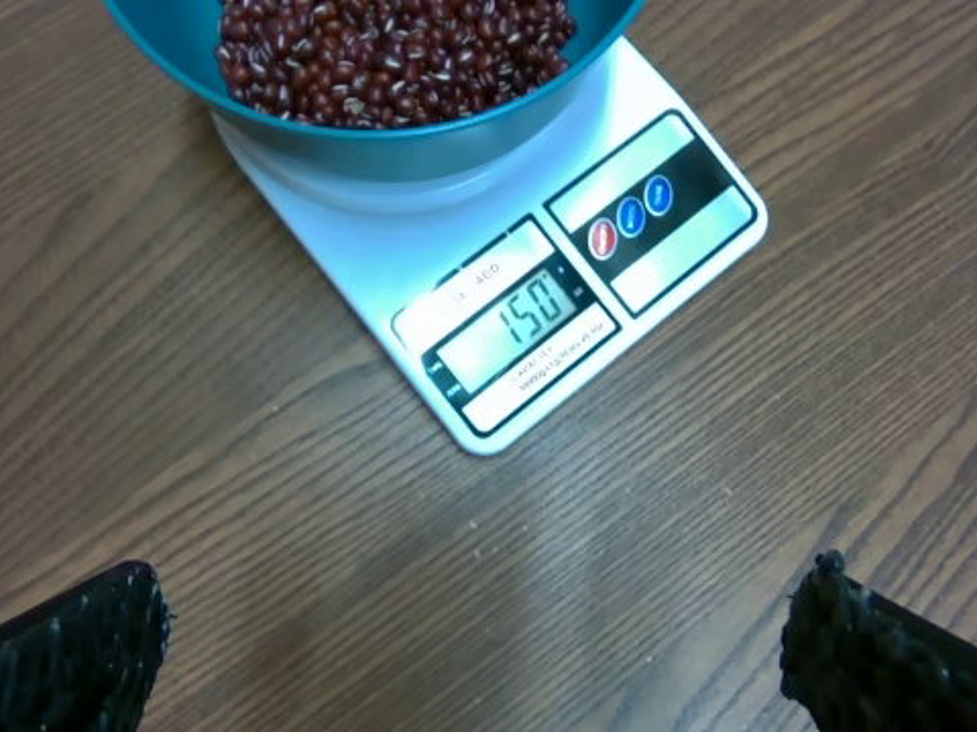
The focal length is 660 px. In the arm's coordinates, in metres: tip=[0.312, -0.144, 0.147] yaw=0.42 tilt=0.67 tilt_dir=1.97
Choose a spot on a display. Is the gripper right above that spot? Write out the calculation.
Display: at (511, 326)
Going straight down, the gripper lands at: (480, 548)
Gap right in the picture ≈ 0.011 m
Gap up in the picture ≈ 0.081 m
Picture right, in the arm's axes = (cos(yaw), sin(yaw)) = (cos(0.42), sin(0.42)) = (0.913, 0.408)
Picture up, in the arm's axes = (-sin(yaw), cos(yaw)) = (-0.408, 0.913)
Move = gap right × picture right + gap up × picture up = 0.011 × (0.913, 0.408) + 0.081 × (-0.408, 0.913) = (-0.023, 0.078) m
Target = tip + move = (0.312, -0.144) + (-0.023, 0.078) = (0.289, -0.066) m
Length of the move = √((-0.023)² + 0.078²) = 0.081 m
Lined up (within 0.02 m)? 0.081 ≥ 0.02, so no
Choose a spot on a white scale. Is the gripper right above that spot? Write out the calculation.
White scale: at (511, 267)
Going straight down, the gripper lands at: (480, 548)
Gap right in the picture ≈ 0.011 m
Gap up in the picture ≈ 0.103 m
Picture right, in the arm's axes = (cos(yaw), sin(yaw)) = (cos(0.42), sin(0.42)) = (0.913, 0.408)
Picture up, in the arm's axes = (-sin(yaw), cos(yaw)) = (-0.408, 0.913)
Move = gap right × picture right + gap up × picture up = 0.011 × (0.913, 0.408) + 0.103 × (-0.408, 0.913) = (-0.032, 0.099) m
Target = tip + move = (0.312, -0.144) + (-0.032, 0.099) = (0.280, -0.045) m
Length of the move = √((-0.032)² + 0.099²) = 0.104 m
Lined up (within 0.02 m)? 0.104 ≥ 0.02, so no
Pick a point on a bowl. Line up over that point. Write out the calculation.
Bowl: at (353, 155)
Going straight down, the gripper lands at: (480, 548)
Gap right in the picture ≈ -0.037 m
Gap up in the picture ≈ 0.111 m
Picture right, in the arm's axes = (cos(yaw), sin(yaw)) = (cos(0.42), sin(0.42)) = (0.913, 0.408)
Picture up, in the arm's axes = (-sin(yaw), cos(yaw)) = (-0.408, 0.913)
Move = gap right × picture right + gap up × picture up = -0.037 × (0.913, 0.408) + 0.111 × (-0.408, 0.913) = (-0.079, 0.086) m
Target = tip + move = (0.312, -0.144) + (-0.079, 0.086) = (0.233, -0.058) m
Length of the move = √((-0.079)² + 0.086²) = 0.117 m
Lined up already (within 0.02 m)? 0.117 ≥ 0.02, so no
